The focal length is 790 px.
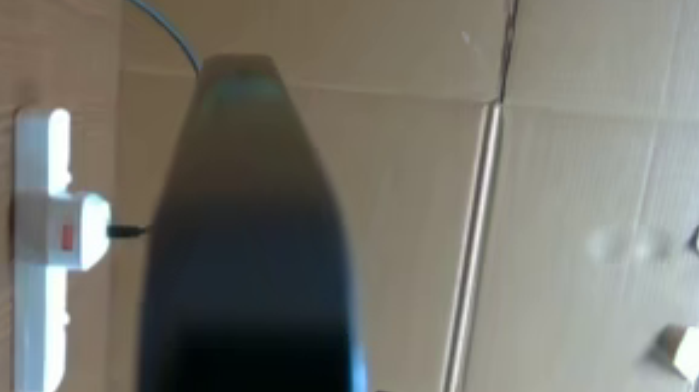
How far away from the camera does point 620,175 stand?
99.5 cm

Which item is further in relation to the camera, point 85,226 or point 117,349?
point 117,349

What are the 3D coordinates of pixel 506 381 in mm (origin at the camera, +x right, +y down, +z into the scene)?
(197, 237, 1017)

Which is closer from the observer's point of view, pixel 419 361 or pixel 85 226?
pixel 85 226

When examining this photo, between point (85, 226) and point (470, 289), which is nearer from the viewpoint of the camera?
point (85, 226)

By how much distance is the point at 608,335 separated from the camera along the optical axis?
1023 mm

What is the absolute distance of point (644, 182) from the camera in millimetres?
1000

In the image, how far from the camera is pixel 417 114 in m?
0.96

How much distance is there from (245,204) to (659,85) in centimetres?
99.7

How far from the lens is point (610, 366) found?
1.03 meters

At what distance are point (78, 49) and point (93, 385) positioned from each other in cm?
35.9

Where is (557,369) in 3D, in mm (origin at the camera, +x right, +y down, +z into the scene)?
(260, 221, 1022)

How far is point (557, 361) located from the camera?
3.351 feet

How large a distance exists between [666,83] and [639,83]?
0.03 metres

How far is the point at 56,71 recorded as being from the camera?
606 millimetres

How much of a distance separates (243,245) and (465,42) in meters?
0.92

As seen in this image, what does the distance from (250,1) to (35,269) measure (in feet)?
1.61

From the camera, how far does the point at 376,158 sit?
3.136 feet

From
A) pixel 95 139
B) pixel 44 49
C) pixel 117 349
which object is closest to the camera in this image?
pixel 44 49

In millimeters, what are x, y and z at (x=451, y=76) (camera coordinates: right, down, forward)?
(114, -137, 955)

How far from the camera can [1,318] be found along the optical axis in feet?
1.61

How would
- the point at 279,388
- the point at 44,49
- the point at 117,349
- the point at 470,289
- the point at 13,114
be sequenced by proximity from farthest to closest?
the point at 470,289 > the point at 117,349 > the point at 44,49 > the point at 13,114 > the point at 279,388

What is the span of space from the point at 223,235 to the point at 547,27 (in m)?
0.95
